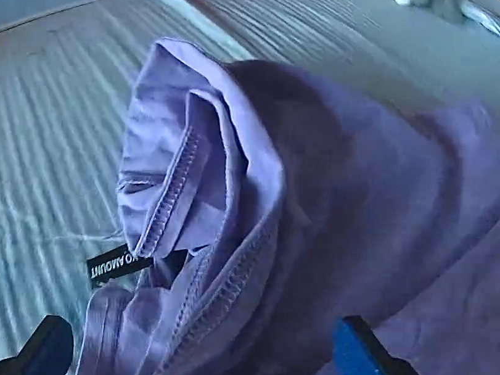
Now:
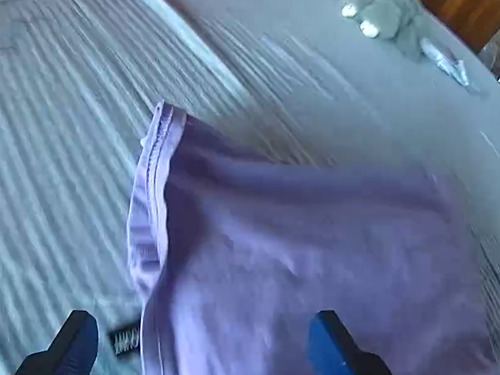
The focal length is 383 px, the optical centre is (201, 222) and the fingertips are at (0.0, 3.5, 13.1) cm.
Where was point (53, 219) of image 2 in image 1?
[55, 175]
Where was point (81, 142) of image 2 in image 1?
[89, 115]
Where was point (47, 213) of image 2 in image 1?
[52, 171]
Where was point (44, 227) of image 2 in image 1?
[47, 181]
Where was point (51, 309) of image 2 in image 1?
[41, 245]
